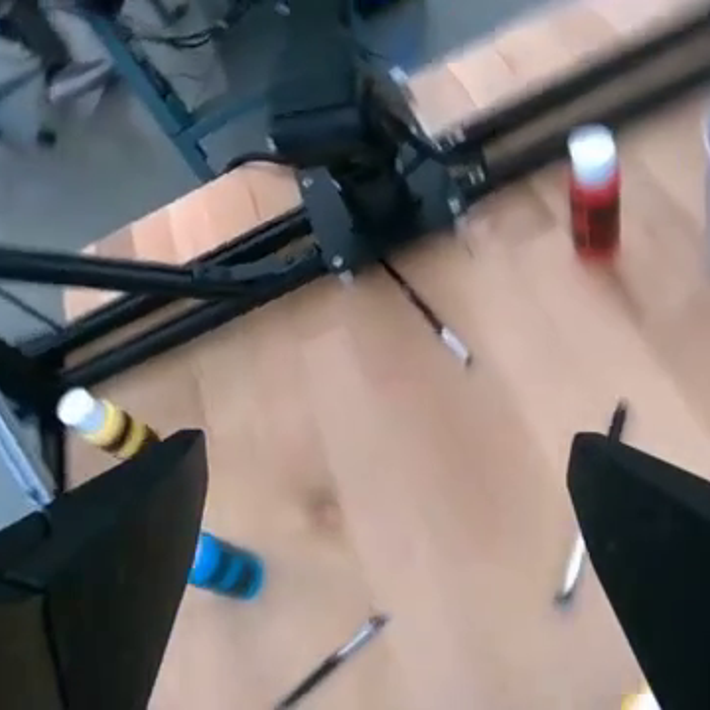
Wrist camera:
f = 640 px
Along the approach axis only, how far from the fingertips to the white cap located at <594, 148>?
Around 13.0 in.
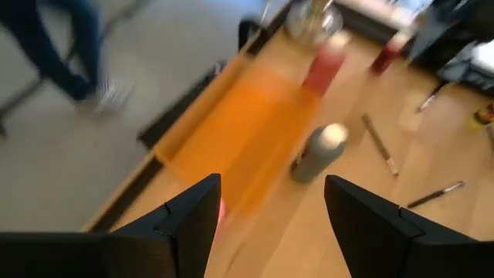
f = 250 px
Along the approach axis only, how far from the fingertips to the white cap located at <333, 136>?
Around 8.0 in.
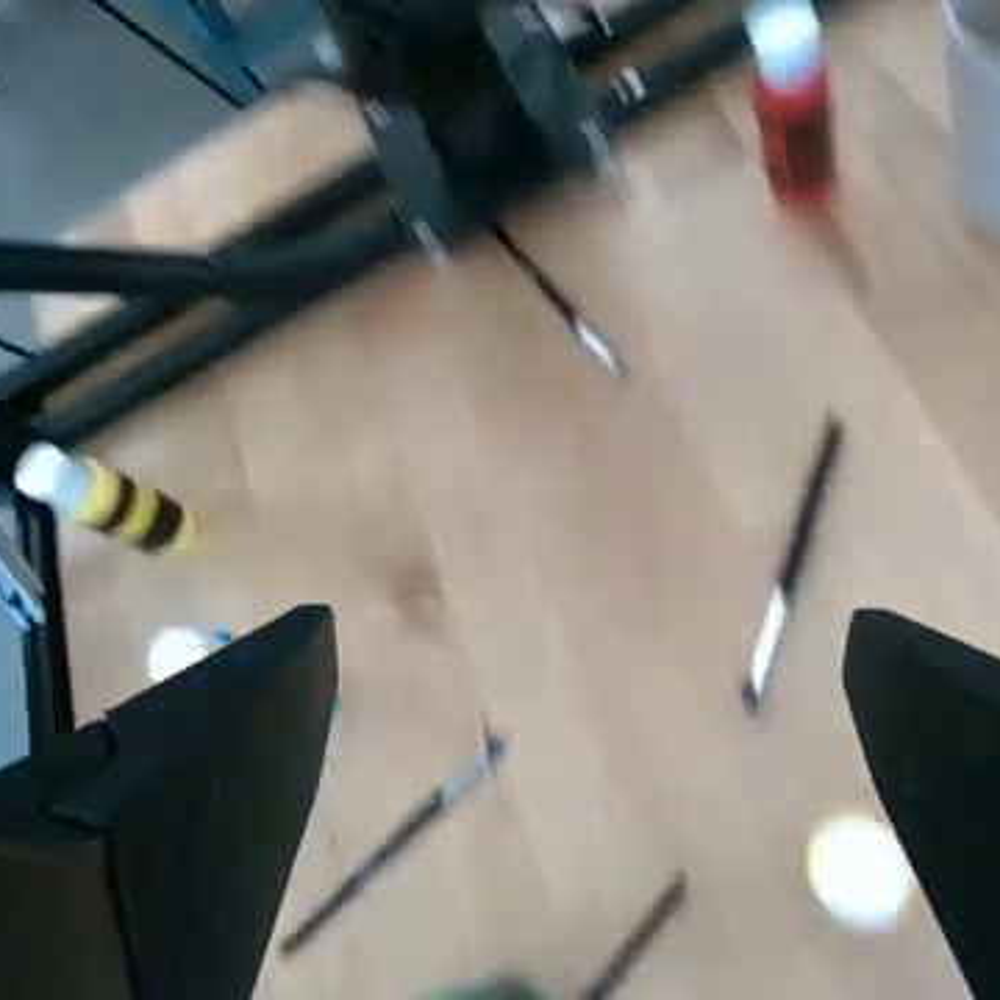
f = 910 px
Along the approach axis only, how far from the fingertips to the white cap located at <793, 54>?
Around 12.4 in.
